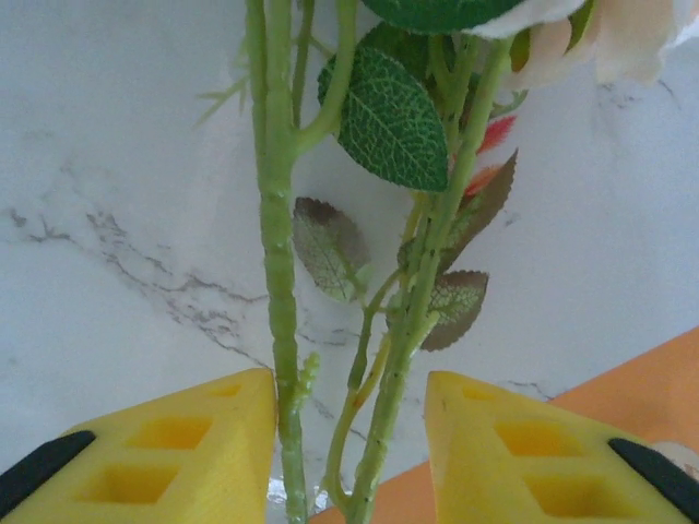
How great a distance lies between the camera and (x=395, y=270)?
0.119m

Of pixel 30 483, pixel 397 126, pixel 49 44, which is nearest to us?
pixel 30 483

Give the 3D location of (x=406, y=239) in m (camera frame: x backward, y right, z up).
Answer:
(-0.114, 0.016, 0.005)

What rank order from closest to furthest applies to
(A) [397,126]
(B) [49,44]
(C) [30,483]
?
(C) [30,483]
(A) [397,126]
(B) [49,44]

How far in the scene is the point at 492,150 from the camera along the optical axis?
0.383 ft

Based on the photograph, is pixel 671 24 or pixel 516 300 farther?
pixel 516 300

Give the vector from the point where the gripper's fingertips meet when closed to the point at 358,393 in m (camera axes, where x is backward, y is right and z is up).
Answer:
(-0.028, 0.002, -0.009)

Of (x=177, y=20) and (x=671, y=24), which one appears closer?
(x=671, y=24)

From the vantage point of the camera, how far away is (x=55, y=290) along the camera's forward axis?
0.366 feet

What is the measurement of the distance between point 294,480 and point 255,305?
0.154 feet

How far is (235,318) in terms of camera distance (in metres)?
0.117

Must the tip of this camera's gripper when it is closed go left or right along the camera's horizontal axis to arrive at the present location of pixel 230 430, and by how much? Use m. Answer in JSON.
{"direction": "left", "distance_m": 0.019}

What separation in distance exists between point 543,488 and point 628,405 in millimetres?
96

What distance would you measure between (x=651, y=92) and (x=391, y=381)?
108mm

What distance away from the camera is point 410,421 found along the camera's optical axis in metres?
0.126

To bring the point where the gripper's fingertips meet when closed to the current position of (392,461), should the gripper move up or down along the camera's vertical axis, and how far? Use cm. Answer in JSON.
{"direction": "down", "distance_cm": 3.1}

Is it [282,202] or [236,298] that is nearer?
[282,202]

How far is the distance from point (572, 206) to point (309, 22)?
0.088 m

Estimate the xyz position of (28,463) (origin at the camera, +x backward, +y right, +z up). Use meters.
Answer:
(-0.058, -0.044, -0.028)

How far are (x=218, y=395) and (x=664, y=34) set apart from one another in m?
0.101

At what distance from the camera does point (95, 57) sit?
105 mm

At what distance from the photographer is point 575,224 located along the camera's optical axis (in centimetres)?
12.2

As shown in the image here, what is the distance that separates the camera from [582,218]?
122mm

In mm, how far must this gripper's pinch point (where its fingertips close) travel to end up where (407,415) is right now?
38

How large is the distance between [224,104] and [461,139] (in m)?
0.061

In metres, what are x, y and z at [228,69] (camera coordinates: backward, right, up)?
(-0.108, -0.030, 0.048)

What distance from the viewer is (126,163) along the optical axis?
109 mm
